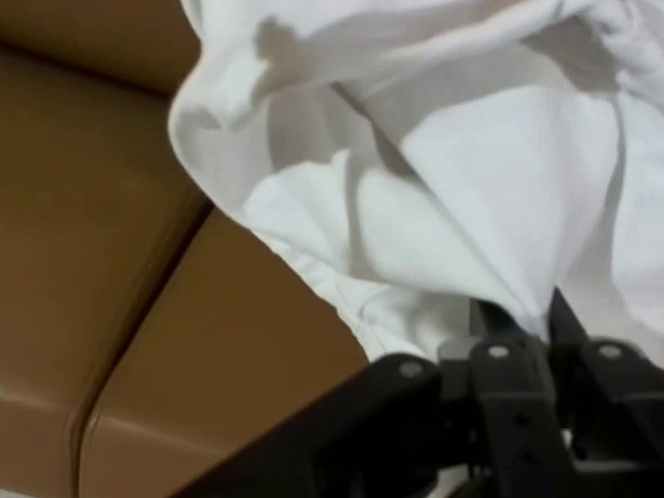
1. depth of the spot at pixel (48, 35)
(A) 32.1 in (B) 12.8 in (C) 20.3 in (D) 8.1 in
(A)
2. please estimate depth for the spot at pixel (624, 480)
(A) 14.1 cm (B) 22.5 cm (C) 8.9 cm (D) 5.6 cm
(C)
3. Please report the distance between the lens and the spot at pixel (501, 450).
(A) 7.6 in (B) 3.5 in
(B)
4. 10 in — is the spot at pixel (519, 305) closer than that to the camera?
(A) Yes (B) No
(A)
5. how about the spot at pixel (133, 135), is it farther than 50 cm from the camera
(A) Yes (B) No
(A)
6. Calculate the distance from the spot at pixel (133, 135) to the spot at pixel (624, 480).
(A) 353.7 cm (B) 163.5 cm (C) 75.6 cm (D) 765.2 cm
(C)
